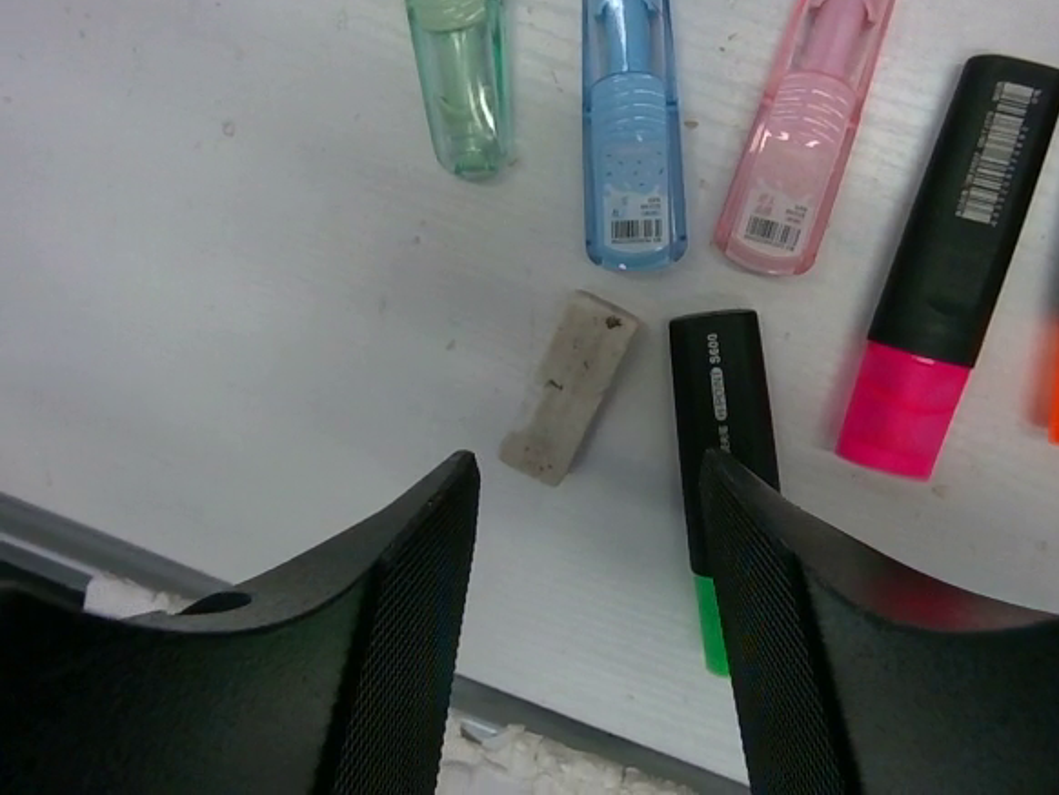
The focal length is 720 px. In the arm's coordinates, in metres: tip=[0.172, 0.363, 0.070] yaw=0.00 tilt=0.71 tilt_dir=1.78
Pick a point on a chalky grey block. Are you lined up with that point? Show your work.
Chalky grey block: at (570, 386)
Going straight down, the gripper lands at: (629, 393)
Offset right in the image ≈ -0.015 m
Offset up in the image ≈ 0.003 m
Image right, in the arm's axes = (cos(yaw), sin(yaw)) = (cos(0.00), sin(0.00)) = (1.000, 0.000)
Image up, in the arm's axes = (-sin(yaw), cos(yaw)) = (0.000, 1.000)
Move = offset right · image right + offset up · image up = -0.015 · (1.000, 0.000) + 0.003 · (0.000, 1.000) = (-0.015, 0.003) m
New position = tip + move = (0.172, 0.363) + (-0.015, 0.003) = (0.157, 0.366) m
Distance to move = √((-0.015)² + 0.003²) = 0.015 m
Lined up (within 0.02 m)? 0.015 < 0.02, so yes
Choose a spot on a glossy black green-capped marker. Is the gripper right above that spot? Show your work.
Glossy black green-capped marker: at (723, 395)
Going straight down, the gripper lands at: (629, 393)
Offset right in the image ≈ 0.027 m
Offset up in the image ≈ 0.002 m
Image right, in the arm's axes = (cos(yaw), sin(yaw)) = (cos(0.00), sin(0.00)) = (1.000, 0.000)
Image up, in the arm's axes = (-sin(yaw), cos(yaw)) = (0.000, 1.000)
Move = offset right · image right + offset up · image up = 0.027 · (1.000, 0.000) + 0.002 · (0.000, 1.000) = (0.027, 0.002) m
New position = tip + move = (0.172, 0.363) + (0.027, 0.002) = (0.199, 0.365) m
Distance to move = √(0.027² + 0.002²) = 0.027 m
Lined up (within 0.02 m)? 0.027 ≥ 0.02, so no
